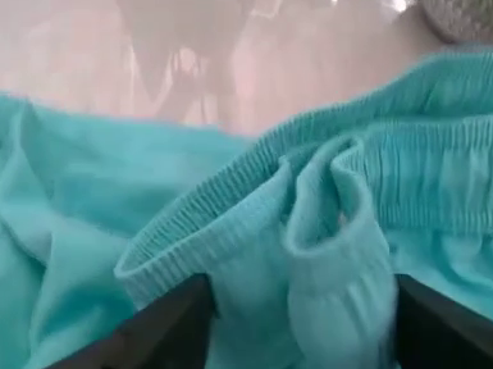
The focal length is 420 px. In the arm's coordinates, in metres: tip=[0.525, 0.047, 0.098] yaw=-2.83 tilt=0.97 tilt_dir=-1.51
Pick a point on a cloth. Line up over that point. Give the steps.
Cloth: pixel (442, 181)
Going straight down, the gripper lands at: (299, 294)
Offset right in the picture ≈ 0.040 m
Offset up in the picture ≈ 0.036 m
Picture right, in the arm's axes = (cos(yaw), sin(yaw)) = (cos(-2.83), sin(-2.83)) = (-0.952, -0.307)
Picture up, in the arm's axes = (-sin(yaw), cos(yaw)) = (0.307, -0.952)
Move = offset right · picture right + offset up · picture up = 0.040 · (-0.952, -0.307) + 0.036 · (0.307, -0.952) = (-0.027, -0.047) m
Goal = tip + move = (0.525, 0.047) + (-0.027, -0.047) = (0.498, 0.000) m
Distance to move = √((-0.027)² + (-0.047)²) = 0.054 m
Lined up already (within 0.02 m)? 0.054 ≥ 0.02, so no
